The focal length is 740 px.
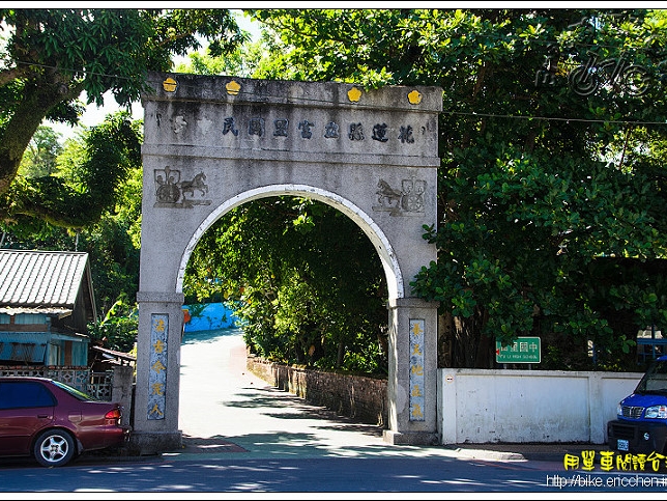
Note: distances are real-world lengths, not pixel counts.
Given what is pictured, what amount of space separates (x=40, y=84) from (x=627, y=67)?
36.7ft

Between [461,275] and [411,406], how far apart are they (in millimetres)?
2682

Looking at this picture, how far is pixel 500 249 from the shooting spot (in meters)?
14.6

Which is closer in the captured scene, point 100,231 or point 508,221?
point 508,221

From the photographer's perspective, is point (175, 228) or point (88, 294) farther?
point (88, 294)

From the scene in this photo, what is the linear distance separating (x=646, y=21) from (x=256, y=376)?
2729cm

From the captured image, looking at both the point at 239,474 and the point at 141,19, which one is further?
the point at 141,19

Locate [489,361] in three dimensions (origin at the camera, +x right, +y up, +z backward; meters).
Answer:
(3.42, -2.43, -16.38)

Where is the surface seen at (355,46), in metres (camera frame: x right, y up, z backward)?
(0.48, 4.38, -15.98)

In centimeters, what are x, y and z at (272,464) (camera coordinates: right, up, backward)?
(-96, -337, -1174)

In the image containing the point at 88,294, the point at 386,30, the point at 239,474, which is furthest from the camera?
the point at 88,294

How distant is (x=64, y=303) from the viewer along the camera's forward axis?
674 inches

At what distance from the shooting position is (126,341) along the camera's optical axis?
28.3m

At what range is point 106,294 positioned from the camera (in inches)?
1612

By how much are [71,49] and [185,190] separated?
3285mm

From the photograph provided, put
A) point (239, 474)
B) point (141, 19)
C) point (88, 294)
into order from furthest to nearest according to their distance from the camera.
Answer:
point (88, 294) > point (141, 19) > point (239, 474)

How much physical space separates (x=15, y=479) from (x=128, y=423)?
3.93m

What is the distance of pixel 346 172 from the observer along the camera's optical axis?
14558mm

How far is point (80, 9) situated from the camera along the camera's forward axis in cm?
1206

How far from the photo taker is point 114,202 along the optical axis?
17.4 m

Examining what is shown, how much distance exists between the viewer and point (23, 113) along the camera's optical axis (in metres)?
13.6

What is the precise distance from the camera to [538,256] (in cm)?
1454

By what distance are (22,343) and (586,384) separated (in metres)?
12.1
